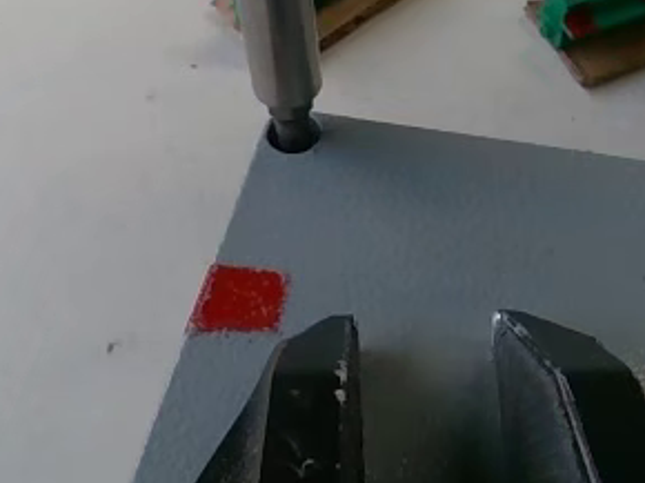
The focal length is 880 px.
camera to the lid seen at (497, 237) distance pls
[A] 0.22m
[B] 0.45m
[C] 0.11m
C
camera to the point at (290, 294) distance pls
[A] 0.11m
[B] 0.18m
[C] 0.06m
A
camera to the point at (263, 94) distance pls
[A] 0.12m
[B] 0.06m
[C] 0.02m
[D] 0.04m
A
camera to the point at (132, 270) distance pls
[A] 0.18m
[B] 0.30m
A
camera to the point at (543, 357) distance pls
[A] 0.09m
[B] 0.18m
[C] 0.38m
A
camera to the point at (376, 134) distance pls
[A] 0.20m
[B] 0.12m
B
